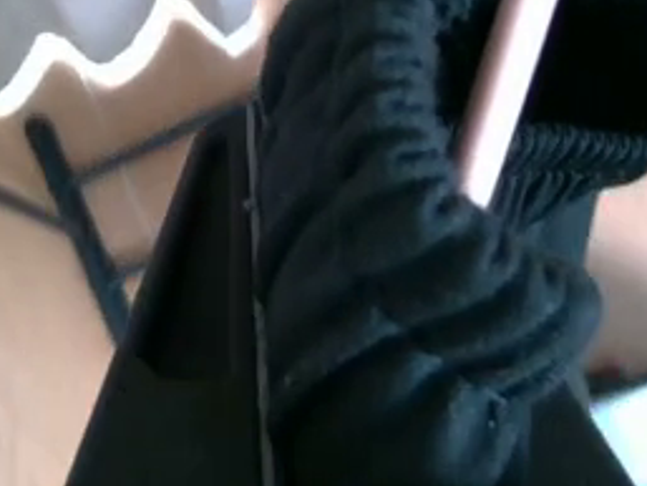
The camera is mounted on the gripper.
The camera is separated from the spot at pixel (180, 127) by 1.3 m.
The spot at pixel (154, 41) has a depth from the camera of 1.3 m.
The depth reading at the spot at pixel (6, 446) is 1.2 m.
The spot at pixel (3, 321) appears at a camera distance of 1.2 m.
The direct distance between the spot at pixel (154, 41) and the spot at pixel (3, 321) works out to 0.5 m.
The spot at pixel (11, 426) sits 1.2 m from the camera.
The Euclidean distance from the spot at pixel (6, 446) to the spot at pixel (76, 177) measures 0.4 m.
